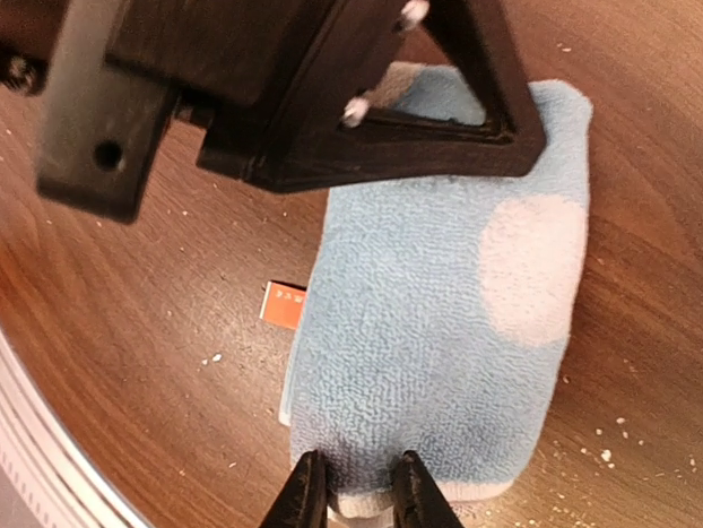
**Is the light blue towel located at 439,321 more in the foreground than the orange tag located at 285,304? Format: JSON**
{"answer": true}

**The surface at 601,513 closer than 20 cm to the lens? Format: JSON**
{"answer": true}

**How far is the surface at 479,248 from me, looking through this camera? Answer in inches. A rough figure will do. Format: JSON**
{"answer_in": 4}

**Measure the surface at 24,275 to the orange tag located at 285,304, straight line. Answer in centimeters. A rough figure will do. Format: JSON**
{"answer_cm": 21}

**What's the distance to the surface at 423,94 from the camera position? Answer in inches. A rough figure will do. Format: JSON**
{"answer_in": 4}

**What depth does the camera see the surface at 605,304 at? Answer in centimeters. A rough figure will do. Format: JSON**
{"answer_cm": 12}

